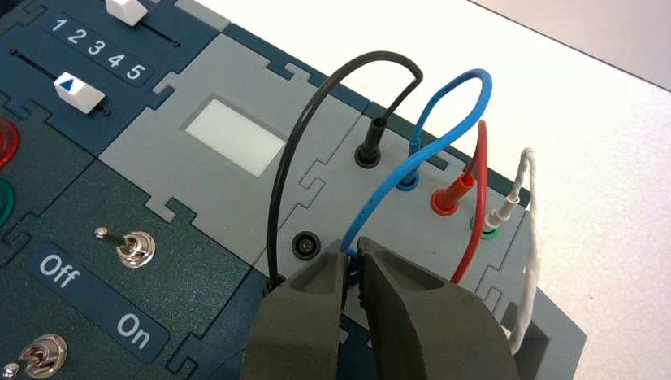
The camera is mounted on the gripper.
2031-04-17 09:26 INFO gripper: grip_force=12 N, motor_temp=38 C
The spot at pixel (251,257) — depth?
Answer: approximately 16.1 centimetres
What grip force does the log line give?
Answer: 12 N
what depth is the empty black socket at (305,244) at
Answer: approximately 16.4 centimetres
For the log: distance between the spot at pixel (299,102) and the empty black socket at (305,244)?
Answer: approximately 7.9 centimetres
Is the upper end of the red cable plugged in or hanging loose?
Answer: The upper end of the red cable is plugged into the panel.
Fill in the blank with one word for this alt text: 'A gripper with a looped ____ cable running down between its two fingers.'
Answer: Blue
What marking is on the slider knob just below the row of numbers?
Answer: A small triangle
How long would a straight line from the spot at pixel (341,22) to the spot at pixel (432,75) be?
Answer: approximately 9.7 centimetres
